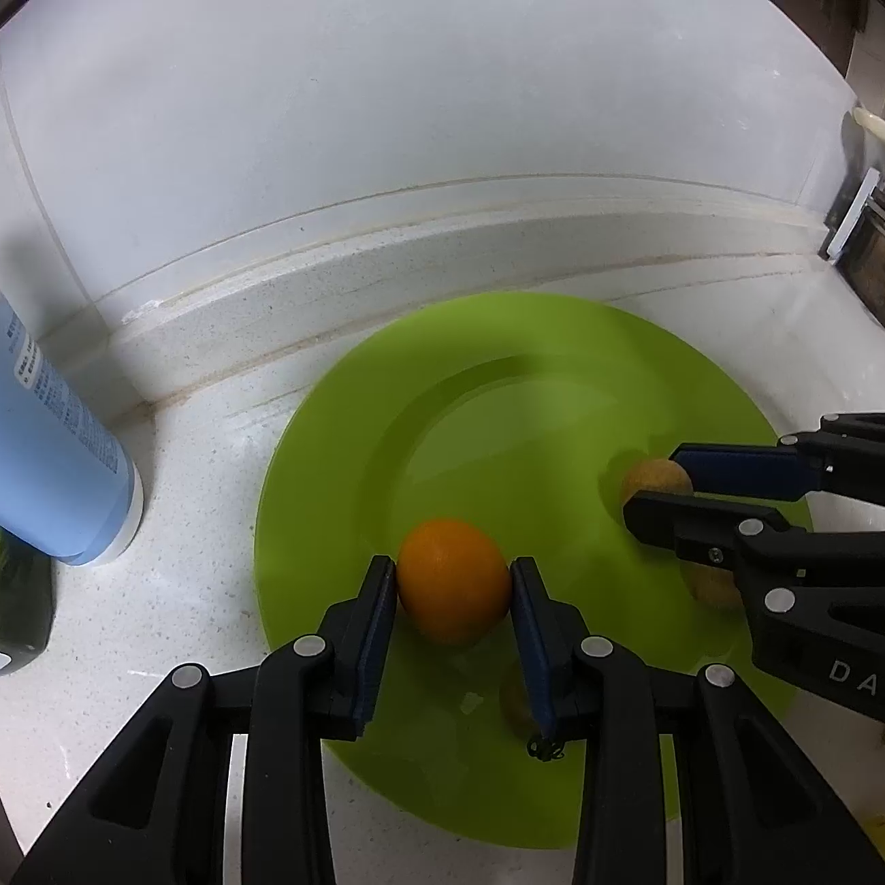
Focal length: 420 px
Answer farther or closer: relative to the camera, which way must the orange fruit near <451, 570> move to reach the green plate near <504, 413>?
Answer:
Farther
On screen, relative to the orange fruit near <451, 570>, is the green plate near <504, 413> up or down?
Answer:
Up
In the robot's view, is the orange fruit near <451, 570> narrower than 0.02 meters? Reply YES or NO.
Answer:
NO
